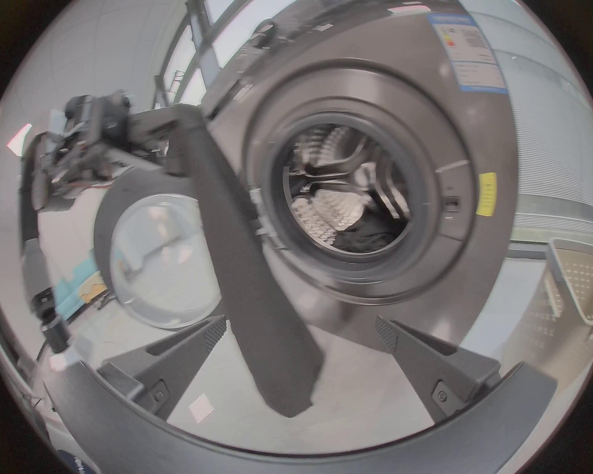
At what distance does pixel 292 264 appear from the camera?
17.28 inches

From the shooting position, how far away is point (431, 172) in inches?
6.11

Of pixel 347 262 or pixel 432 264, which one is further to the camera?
pixel 347 262

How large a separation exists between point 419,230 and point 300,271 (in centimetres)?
30.3

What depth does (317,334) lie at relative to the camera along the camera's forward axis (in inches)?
21.21

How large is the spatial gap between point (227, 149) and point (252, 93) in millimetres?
160

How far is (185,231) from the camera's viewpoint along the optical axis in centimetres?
31.4

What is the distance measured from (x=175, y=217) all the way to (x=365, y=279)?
0.42 m

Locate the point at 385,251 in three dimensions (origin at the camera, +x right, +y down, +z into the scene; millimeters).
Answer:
(188, 31, 314)

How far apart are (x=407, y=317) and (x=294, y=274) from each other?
0.997 feet

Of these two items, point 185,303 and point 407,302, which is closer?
point 407,302

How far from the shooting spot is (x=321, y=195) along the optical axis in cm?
61.9

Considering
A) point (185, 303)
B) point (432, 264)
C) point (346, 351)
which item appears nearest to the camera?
point (432, 264)

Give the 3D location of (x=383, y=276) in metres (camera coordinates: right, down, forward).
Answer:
(0.162, 0.075, 0.273)

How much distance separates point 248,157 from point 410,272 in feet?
1.29

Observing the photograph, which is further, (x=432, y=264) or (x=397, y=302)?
(x=397, y=302)

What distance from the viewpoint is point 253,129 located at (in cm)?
27.9

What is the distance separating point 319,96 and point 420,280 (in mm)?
331

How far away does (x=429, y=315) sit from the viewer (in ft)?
0.79

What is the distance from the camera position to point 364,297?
0.33 m

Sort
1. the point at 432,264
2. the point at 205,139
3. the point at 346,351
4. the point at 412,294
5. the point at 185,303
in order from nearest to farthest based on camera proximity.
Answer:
the point at 205,139, the point at 432,264, the point at 412,294, the point at 185,303, the point at 346,351

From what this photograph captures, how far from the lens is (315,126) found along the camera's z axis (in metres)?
0.21

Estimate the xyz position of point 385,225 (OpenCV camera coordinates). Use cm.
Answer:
(23.0, -2.9, 38.4)
